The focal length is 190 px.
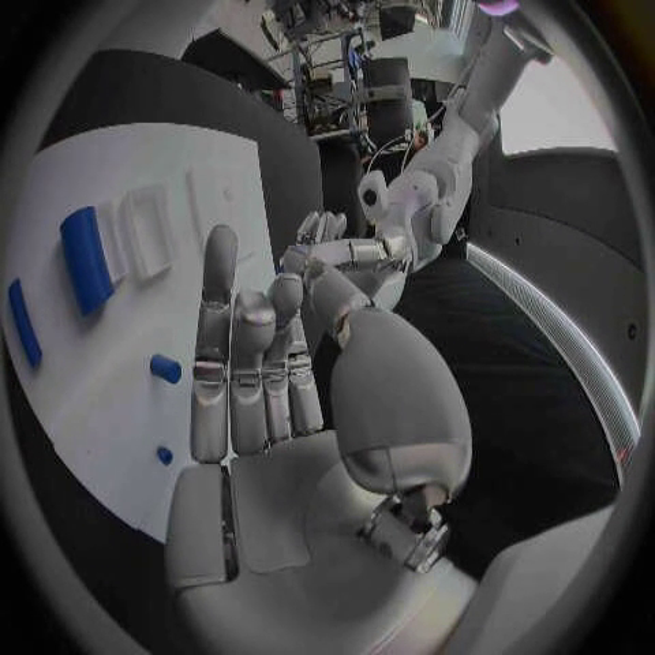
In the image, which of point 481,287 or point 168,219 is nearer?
point 168,219

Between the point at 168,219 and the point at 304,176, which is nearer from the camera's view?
the point at 168,219

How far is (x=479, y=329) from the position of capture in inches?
43.67

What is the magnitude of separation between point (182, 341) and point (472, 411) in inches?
41.98

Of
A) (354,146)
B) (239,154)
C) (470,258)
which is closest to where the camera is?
(239,154)

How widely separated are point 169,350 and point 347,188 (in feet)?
4.44

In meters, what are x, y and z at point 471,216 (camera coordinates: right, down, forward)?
(2.164, -1.298, 2.003)

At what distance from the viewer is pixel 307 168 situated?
489mm

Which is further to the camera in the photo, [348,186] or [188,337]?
[348,186]

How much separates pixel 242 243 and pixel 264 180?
130 mm

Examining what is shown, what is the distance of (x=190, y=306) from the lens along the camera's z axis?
0.18 m

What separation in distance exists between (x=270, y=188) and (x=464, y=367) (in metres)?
1.18

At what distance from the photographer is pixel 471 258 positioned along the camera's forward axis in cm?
221.9

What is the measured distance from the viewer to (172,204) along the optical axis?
0.14m

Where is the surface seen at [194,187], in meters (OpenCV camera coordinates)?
(-0.152, -0.130, 0.160)

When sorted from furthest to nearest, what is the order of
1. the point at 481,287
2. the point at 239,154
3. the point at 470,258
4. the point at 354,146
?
the point at 470,258, the point at 481,287, the point at 354,146, the point at 239,154

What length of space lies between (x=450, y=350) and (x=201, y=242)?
4.241ft

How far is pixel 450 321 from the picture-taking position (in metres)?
1.25

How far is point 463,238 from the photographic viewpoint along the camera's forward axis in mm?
2268

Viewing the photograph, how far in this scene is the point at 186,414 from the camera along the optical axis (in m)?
0.16

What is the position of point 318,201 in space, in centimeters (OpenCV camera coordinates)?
(-2.0, -36.1, 60.4)

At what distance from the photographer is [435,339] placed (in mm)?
1119

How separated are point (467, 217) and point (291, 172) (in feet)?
9.77
